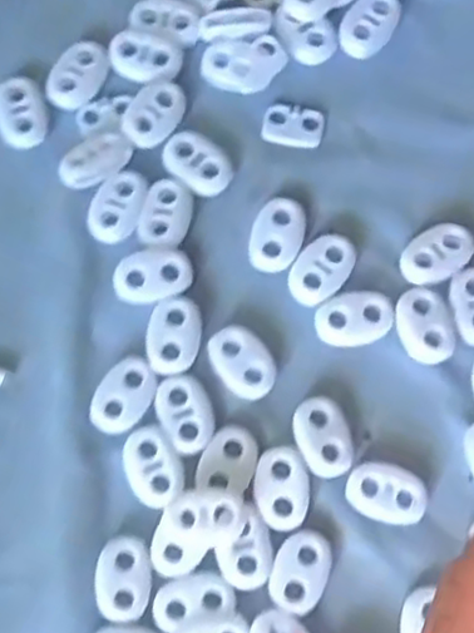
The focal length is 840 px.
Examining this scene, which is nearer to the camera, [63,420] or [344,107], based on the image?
[63,420]

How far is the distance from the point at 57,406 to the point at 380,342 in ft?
0.312

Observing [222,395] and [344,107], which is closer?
[222,395]

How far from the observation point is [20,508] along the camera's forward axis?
22.8cm

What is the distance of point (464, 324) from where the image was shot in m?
0.244

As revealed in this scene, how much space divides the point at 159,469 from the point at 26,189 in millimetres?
94

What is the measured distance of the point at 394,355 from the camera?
245 millimetres

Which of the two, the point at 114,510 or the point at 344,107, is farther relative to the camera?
the point at 344,107

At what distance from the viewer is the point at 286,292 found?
246 millimetres

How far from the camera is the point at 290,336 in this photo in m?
0.245

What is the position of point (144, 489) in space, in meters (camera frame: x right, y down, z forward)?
(-0.026, 0.048, 0.229)

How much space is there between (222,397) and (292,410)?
20mm

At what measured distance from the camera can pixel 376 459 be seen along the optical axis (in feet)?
0.775

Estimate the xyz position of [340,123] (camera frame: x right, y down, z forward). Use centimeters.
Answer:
(3.1, -5.9, 26.2)

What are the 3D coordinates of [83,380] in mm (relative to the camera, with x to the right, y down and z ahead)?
(-44, 18, 238)

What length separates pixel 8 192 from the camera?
0.252 meters

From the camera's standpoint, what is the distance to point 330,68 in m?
0.265

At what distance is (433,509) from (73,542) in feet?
0.330

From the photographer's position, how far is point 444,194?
0.850 ft

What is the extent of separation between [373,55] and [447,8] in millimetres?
30

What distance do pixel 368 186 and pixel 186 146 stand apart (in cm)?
5.6
